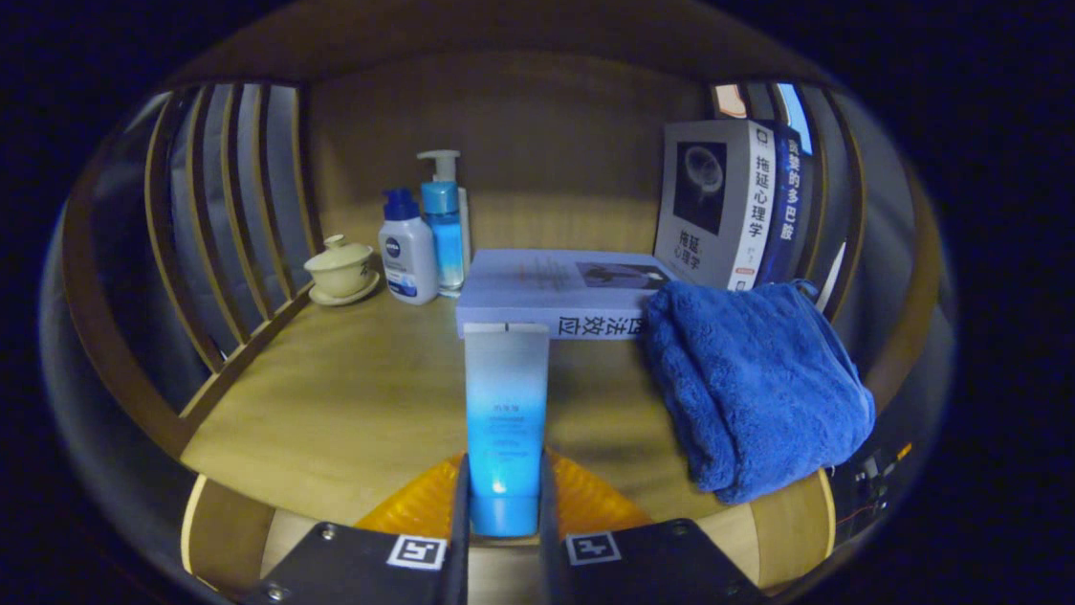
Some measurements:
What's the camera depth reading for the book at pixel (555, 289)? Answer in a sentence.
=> The distance from the camera to the book at pixel (555, 289) is 283 millimetres.
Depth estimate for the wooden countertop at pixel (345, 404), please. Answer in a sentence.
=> In this image, the depth of the wooden countertop at pixel (345, 404) is roughly 205 millimetres.
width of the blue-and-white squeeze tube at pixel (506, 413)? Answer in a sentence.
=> To grasp the blue-and-white squeeze tube at pixel (506, 413), the gripper must open about 31 millimetres.
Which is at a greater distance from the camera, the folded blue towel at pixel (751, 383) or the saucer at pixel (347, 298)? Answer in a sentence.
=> Seen from the camera, of the folded blue towel at pixel (751, 383) and the saucer at pixel (347, 298) the further one is the saucer.
